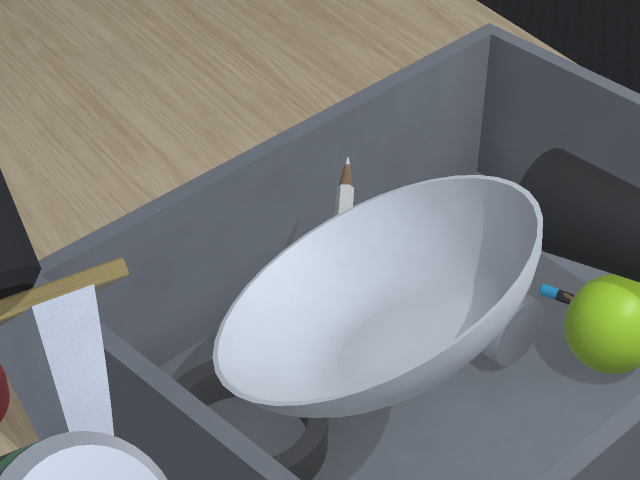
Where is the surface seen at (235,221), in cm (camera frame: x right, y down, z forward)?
(-5.2, -1.1, 84.3)

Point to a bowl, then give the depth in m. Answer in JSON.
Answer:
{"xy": [382, 298], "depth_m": 0.774}

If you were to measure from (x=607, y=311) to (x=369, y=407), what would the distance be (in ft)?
0.742

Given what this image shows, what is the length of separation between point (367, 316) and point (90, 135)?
37.9 cm

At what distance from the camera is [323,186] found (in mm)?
892

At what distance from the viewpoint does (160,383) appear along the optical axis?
67.8 centimetres

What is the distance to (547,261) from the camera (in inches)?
37.07

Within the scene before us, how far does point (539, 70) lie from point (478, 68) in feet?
0.155

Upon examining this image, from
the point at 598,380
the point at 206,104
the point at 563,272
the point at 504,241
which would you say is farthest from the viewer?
the point at 206,104

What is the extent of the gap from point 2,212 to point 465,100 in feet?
2.056

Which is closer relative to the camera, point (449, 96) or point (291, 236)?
point (291, 236)

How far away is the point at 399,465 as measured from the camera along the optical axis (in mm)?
793

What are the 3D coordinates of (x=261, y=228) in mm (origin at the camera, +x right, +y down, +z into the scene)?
(-37, -7, 865)

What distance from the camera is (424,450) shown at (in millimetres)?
803

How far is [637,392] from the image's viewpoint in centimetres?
84.3

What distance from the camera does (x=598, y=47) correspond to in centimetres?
286.7

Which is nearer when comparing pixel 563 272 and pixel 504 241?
pixel 504 241

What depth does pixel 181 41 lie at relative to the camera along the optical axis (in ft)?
3.853
